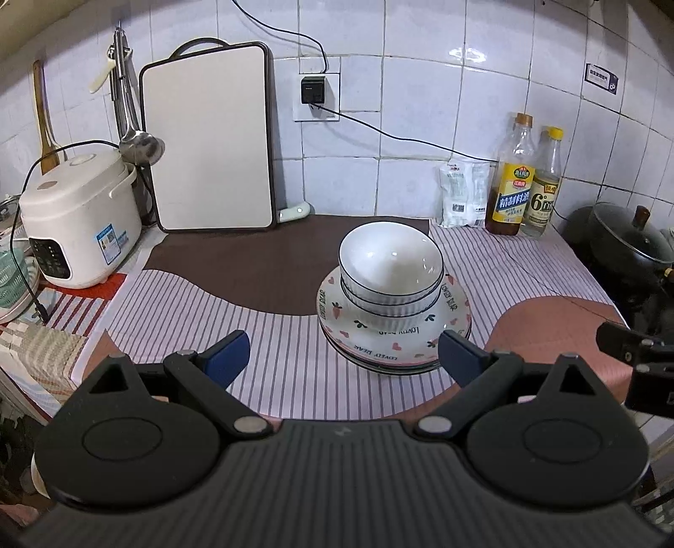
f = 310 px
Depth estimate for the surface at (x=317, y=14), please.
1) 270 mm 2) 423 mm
2)
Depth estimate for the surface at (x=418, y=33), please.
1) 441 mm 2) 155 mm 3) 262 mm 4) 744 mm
1)
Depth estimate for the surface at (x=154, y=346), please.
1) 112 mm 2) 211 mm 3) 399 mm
3)
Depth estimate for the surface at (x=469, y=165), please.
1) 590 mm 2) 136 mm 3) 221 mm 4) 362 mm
1)
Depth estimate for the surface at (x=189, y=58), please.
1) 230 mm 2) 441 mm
2)
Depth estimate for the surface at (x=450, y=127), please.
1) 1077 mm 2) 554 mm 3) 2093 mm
2)
